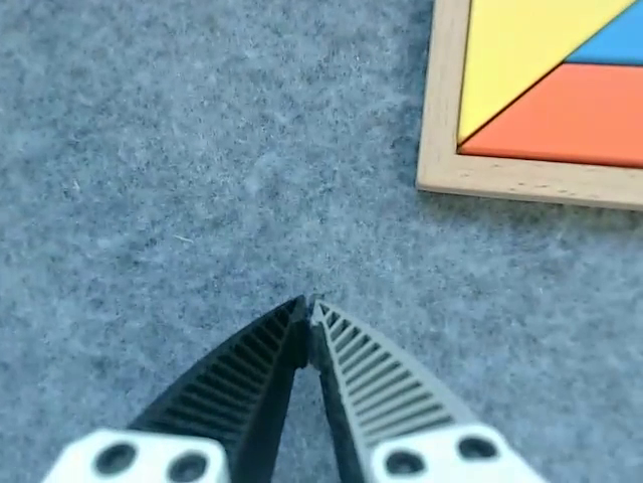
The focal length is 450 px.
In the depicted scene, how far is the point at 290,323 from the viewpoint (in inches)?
4.49

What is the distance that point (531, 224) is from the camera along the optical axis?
0.410 ft

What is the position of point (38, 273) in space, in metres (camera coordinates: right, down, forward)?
(-0.092, 0.010, 0.147)

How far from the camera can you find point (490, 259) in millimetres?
126

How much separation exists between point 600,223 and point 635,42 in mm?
46

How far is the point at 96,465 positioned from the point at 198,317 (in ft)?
0.231

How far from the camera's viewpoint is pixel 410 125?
5.18 inches

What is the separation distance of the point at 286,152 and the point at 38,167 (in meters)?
0.083

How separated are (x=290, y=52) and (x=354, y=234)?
58mm

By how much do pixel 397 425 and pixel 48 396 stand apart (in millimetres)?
120

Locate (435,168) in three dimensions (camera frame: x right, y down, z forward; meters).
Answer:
(0.030, -0.019, 0.120)

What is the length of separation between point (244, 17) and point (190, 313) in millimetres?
92

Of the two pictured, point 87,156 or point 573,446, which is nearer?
point 573,446

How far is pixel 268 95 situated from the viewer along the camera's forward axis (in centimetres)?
13.8

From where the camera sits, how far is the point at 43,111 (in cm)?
15.0

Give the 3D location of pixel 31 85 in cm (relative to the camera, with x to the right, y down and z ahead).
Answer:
(-9.7, -5.2, 15.1)

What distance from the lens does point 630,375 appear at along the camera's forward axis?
0.119m

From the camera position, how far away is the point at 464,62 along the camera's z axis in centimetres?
12.0

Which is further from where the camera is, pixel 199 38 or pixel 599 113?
pixel 199 38

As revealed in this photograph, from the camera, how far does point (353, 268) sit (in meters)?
0.132

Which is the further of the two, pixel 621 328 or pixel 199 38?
pixel 199 38
